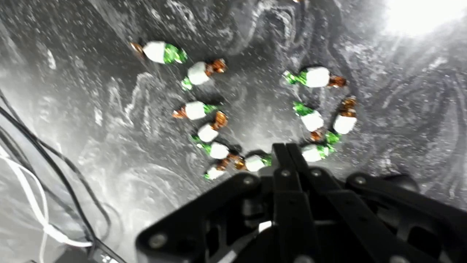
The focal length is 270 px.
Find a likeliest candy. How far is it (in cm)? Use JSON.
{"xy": [201, 69], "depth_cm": 29.2}
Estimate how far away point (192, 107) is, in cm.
32.5
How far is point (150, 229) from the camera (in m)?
0.090
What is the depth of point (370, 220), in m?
0.088
